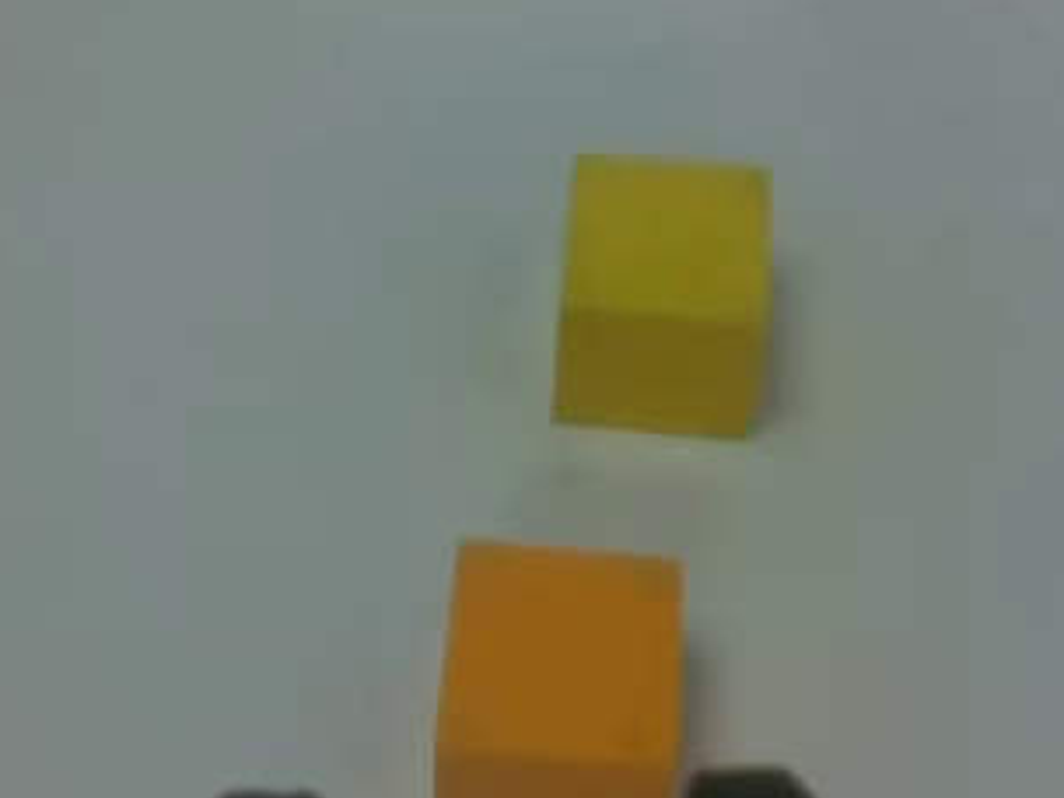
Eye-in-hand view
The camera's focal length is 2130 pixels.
the orange block seen at (558, 698) distance from lens:
0.362 meters.
the yellow block seen at (663, 292)_width:
0.041 meters.
the yellow block seen at (663, 292) depth estimate:
0.413 meters.
